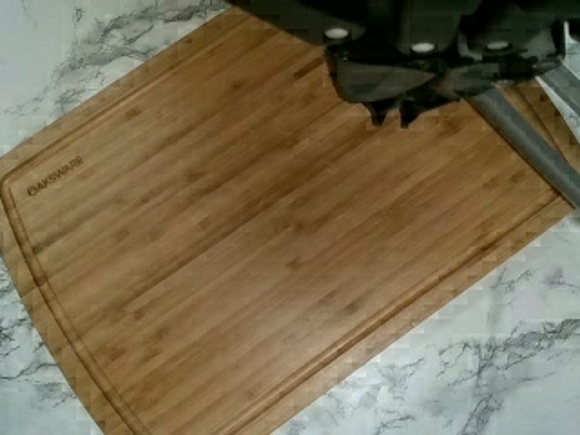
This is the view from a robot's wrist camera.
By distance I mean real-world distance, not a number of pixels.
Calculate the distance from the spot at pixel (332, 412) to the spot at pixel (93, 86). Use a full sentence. From the spot at pixel (332, 412) to the spot at pixel (93, 86) it is 325 mm.
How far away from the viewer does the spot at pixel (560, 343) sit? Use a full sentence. The scene depth at the spot at pixel (560, 343) is 415 mm.
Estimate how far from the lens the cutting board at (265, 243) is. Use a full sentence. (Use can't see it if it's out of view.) Measured from the camera, the cutting board at (265, 243) is 424 mm away.
